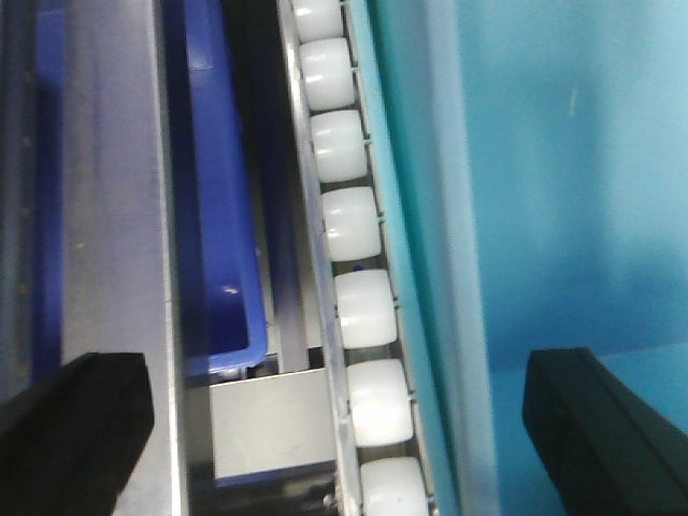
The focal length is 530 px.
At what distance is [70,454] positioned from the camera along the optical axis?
85mm

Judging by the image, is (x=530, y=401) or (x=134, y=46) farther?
(x=134, y=46)

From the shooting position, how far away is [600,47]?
0.721ft

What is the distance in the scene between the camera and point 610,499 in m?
0.078

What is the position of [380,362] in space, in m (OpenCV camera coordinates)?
(0.020, 0.051, 0.215)

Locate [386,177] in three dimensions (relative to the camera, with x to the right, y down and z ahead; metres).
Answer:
(0.019, -0.020, 0.183)

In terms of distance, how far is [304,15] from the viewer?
0.813ft

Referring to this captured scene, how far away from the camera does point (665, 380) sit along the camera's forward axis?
214mm

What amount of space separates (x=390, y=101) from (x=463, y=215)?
0.063m

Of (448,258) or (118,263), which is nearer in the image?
(448,258)

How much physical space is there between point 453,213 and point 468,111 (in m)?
0.117

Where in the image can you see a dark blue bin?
(220, 192)

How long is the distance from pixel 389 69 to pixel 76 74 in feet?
0.457

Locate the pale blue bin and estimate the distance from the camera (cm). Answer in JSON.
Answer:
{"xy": [570, 171], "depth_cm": 22.1}

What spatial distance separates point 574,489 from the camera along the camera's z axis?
3.56 inches

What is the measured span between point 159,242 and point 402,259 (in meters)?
0.095

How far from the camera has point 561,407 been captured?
94 mm

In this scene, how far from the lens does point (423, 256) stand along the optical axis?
16.2 cm
